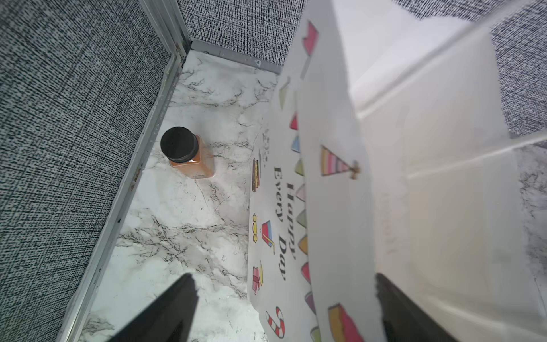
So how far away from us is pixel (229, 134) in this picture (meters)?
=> approximately 0.362 meters
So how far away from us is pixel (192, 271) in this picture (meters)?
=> approximately 0.308 meters
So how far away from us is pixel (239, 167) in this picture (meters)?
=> approximately 0.351 meters
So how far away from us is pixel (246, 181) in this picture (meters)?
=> approximately 0.346 meters
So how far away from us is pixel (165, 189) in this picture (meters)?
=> approximately 0.331 meters
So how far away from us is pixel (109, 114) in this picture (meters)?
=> approximately 0.326 meters
